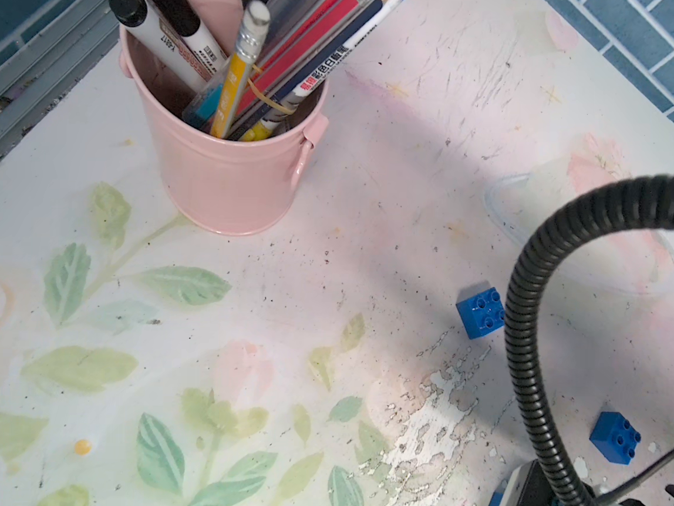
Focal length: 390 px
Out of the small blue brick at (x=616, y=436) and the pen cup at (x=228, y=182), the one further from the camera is the small blue brick.
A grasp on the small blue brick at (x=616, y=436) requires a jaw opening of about 4.0 centimeters.
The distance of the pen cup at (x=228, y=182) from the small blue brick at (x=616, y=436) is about 36.9 centimeters.
